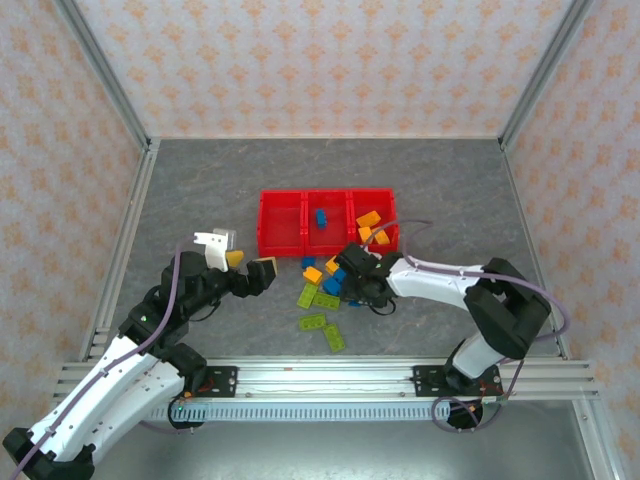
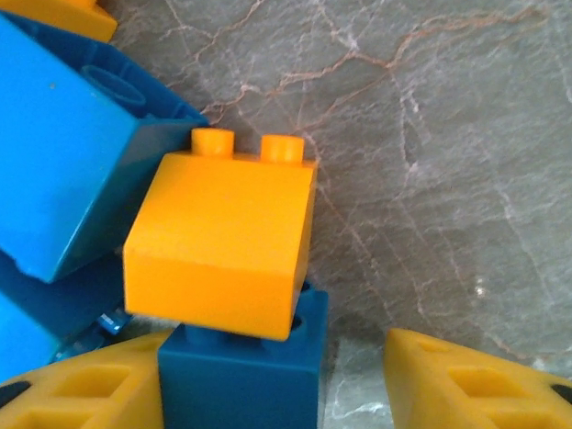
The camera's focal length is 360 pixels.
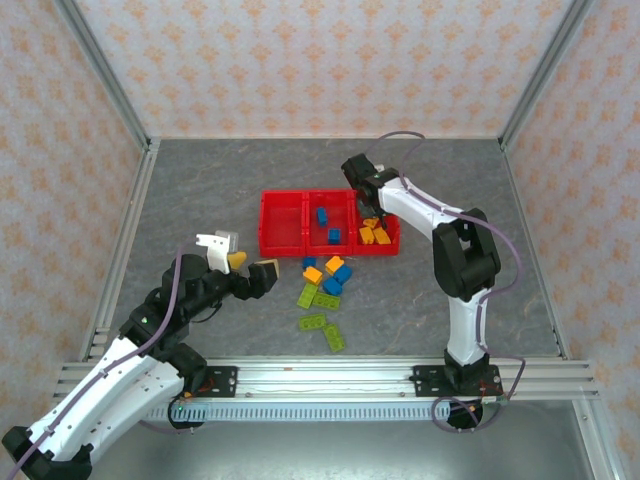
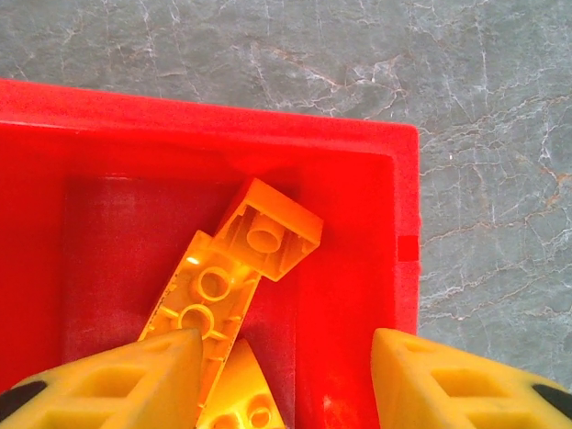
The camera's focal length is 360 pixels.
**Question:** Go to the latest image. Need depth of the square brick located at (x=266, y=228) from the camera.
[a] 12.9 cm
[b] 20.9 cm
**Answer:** [a] 12.9 cm

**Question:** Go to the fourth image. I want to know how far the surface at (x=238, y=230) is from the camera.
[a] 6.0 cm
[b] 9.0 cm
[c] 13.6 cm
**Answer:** [c] 13.6 cm

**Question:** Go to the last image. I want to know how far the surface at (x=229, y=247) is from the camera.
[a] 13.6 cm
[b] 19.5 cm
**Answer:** [a] 13.6 cm

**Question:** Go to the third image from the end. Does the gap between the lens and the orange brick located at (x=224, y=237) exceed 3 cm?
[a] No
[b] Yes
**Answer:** [b] Yes

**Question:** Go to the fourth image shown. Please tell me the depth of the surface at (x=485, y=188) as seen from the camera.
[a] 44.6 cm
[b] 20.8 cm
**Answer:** [b] 20.8 cm

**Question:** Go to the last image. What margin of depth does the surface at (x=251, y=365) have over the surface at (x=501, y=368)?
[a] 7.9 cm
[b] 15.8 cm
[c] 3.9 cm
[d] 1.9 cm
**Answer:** [a] 7.9 cm

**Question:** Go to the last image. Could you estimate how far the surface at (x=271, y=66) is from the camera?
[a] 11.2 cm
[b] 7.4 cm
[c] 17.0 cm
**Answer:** [c] 17.0 cm

